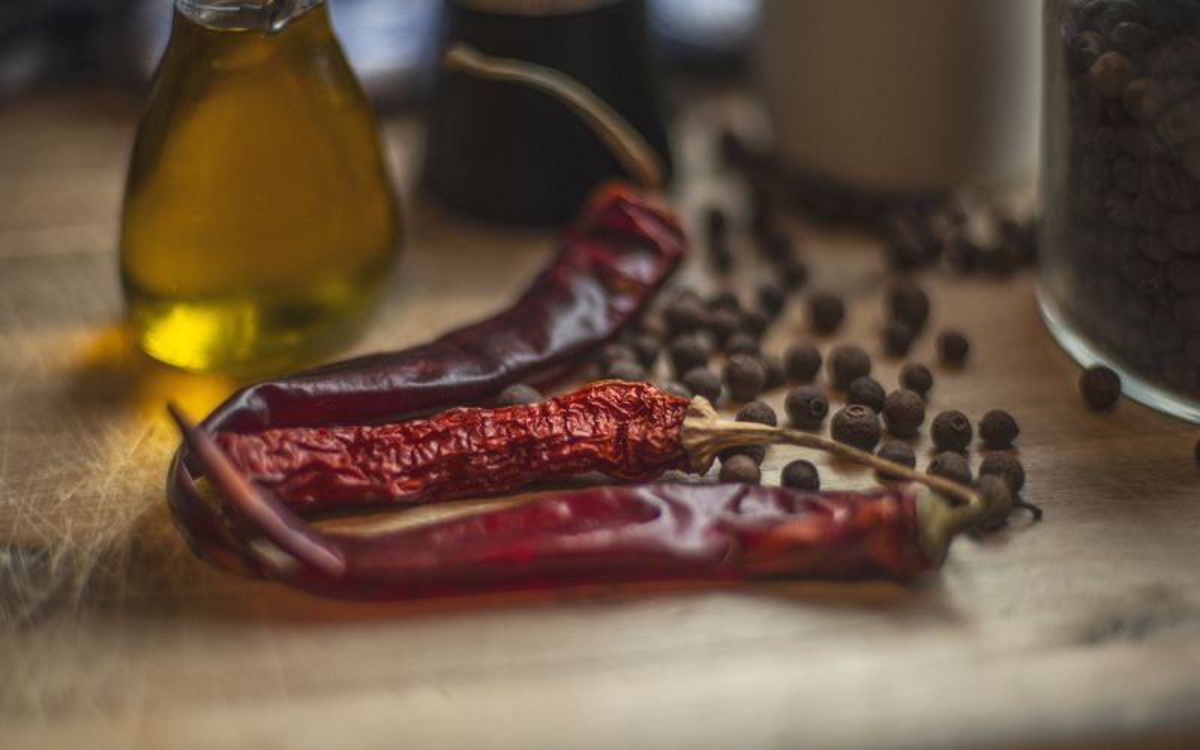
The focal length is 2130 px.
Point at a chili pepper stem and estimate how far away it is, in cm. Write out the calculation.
Location: (927, 501)
Edge pixels: (684, 420), (1002, 516)
Size in the image = sqrt((1002 - 684)**2 + (516 - 420)**2) = 332 px
Real size ~ 4.9 cm
Distance from the camera = focal length * real size / size in the image = 2130 * 4.9 / 332 = 31.4 cm
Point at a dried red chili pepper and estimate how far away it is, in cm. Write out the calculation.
Location: (603, 536)
Edge pixels: (231, 536), (993, 512)
Size in the image = sqrt((993 - 231)**2 + (536 - 512)**2) = 762 px
Real size ~ 11.0 cm
Distance from the camera = focal length * real size / size in the image = 2130 * 11.0 / 762 = 30.7 cm
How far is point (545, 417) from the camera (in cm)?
33.1
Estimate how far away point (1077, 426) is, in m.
0.344
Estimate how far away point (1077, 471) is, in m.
0.332
